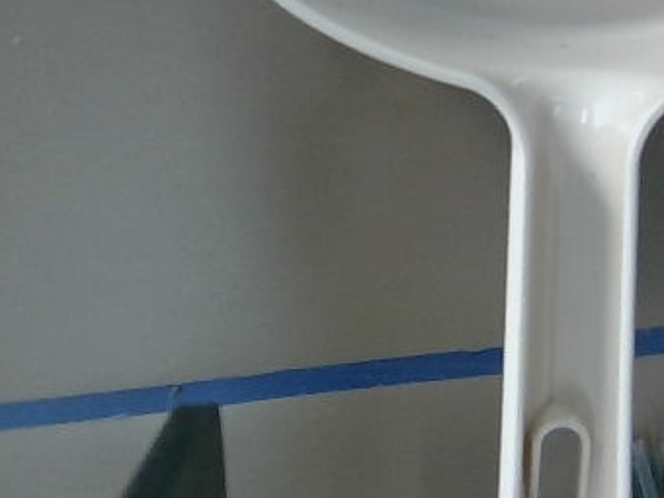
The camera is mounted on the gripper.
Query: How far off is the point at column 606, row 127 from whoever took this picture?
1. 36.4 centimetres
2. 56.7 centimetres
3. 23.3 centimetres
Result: 3
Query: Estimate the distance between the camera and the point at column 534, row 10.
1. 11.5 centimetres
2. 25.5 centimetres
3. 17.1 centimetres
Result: 2
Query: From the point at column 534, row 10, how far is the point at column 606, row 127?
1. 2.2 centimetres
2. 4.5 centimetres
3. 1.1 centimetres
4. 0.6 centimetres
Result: 2
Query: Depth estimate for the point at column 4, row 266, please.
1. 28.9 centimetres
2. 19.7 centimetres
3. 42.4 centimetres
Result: 1
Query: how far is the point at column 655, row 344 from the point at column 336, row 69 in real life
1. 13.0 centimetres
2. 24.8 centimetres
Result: 1
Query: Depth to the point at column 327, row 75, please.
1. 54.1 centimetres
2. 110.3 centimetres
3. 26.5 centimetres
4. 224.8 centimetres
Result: 3
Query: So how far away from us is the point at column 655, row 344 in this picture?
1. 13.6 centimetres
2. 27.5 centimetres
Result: 2
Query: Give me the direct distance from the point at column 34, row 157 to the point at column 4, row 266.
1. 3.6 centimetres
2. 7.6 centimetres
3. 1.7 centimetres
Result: 1
